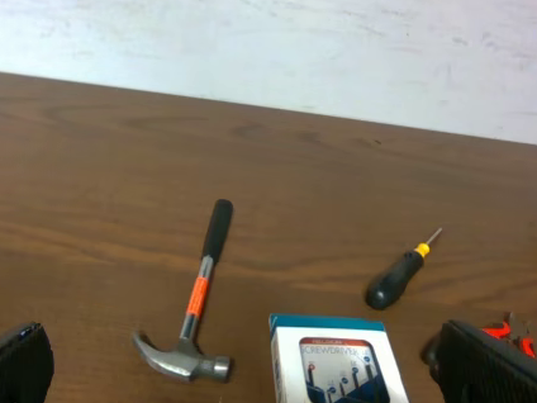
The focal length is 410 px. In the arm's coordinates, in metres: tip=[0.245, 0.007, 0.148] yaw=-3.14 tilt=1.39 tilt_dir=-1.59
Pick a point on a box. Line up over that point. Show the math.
Box: at (342, 397)
Going straight down, the gripper lands: below the image
Error right in the image: about 0.075 m
Error up in the image: about 0.073 m
Image right, in the arm's axes = (cos(yaw), sin(yaw)) = (cos(-3.14), sin(-3.14)) = (-1.000, -0.002)
Image up, in the arm's axes = (-sin(yaw), cos(yaw)) = (0.002, -1.000)
Move = error right * image right + error up * image up = 0.075 * (-1.000, -0.002) + 0.073 * (0.002, -1.000) = (-0.075, -0.073) m
Target = tip + move = (0.245, 0.007) + (-0.075, -0.073) = (0.170, -0.066) m
Distance to move = sqrt((-0.075)^2 + (-0.073)^2) = 0.105 m
Lined up to begin with (within 0.02 m)? 0.105 >= 0.02, so no
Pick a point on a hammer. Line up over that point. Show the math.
Hammer: at (184, 364)
Going straight down, the gripper lands: below the image
Error right in the image: about -0.018 m
Error up in the image: about 0.093 m
Image right, in the arm's axes = (cos(yaw), sin(yaw)) = (cos(-3.14), sin(-3.14)) = (-1.000, -0.002)
Image up, in the arm's axes = (-sin(yaw), cos(yaw)) = (0.002, -1.000)
Move = error right * image right + error up * image up = -0.018 * (-1.000, -0.002) + 0.093 * (0.002, -1.000) = (0.018, -0.093) m
Target = tip + move = (0.245, 0.007) + (0.018, -0.093) = (0.263, -0.086) m
Distance to move = sqrt(0.018^2 + (-0.093)^2) = 0.095 m
Lined up to begin with (within 0.02 m)? 0.095 >= 0.02, so no
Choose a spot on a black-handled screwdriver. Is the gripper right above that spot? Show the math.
Black-handled screwdriver: at (386, 288)
Going straight down, the gripper lands: below the image
Error right in the image: about 0.130 m
Error up in the image: about 0.166 m
Image right, in the arm's axes = (cos(yaw), sin(yaw)) = (cos(-3.14), sin(-3.14)) = (-1.000, -0.002)
Image up, in the arm's axes = (-sin(yaw), cos(yaw)) = (0.002, -1.000)
Move = error right * image right + error up * image up = 0.130 * (-1.000, -0.002) + 0.166 * (0.002, -1.000) = (-0.130, -0.166) m
Target = tip + move = (0.245, 0.007) + (-0.130, -0.166) = (0.115, -0.159) m
Distance to move = sqrt((-0.130)^2 + (-0.166)^2) = 0.211 m
Lined up (within 0.02 m)? 0.211 >= 0.02, so no
